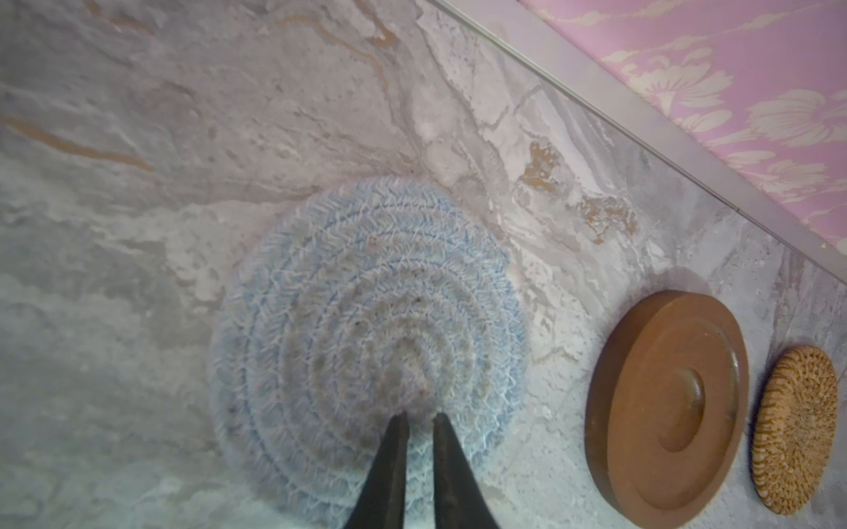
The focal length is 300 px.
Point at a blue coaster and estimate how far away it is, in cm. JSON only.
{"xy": [372, 322], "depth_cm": 9.6}
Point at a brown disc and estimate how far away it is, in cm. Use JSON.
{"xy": [666, 412], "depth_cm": 14.7}
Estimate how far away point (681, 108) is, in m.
0.164
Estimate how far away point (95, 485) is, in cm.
7.5
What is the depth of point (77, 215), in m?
0.072
